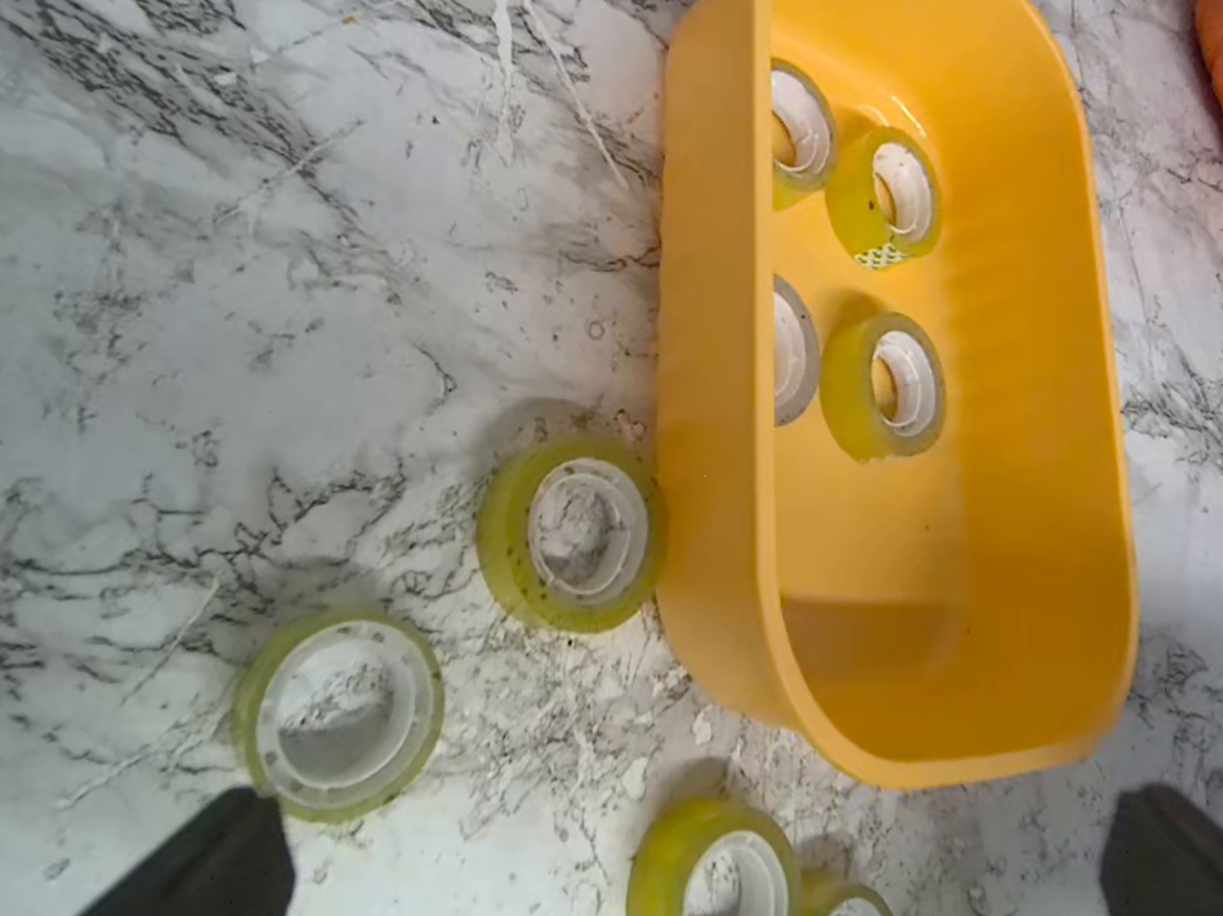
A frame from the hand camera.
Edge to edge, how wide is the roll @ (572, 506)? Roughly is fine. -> 5 centimetres
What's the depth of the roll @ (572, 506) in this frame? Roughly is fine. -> 23 centimetres
